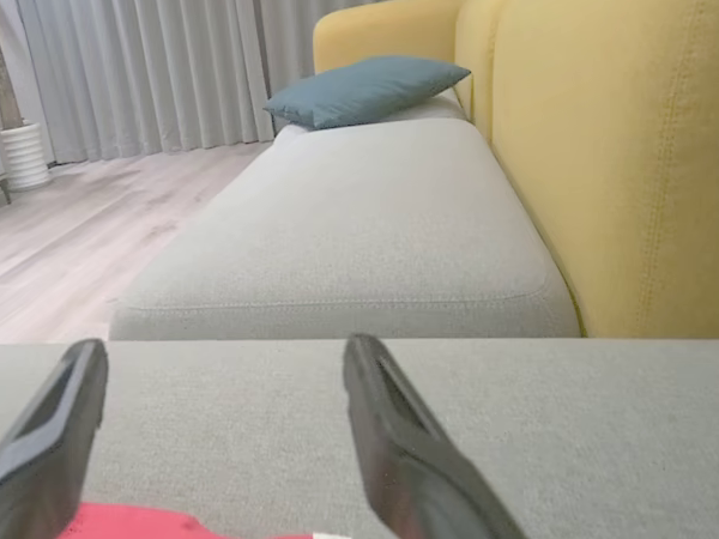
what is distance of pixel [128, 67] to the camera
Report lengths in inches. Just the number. 149.3
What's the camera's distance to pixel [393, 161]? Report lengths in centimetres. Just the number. 117.8
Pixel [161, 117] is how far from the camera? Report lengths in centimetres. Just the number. 390.0
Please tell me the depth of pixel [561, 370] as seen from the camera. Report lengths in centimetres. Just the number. 45.0
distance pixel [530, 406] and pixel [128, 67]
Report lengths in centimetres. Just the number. 402.9
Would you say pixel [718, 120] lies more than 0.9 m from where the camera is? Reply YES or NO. NO
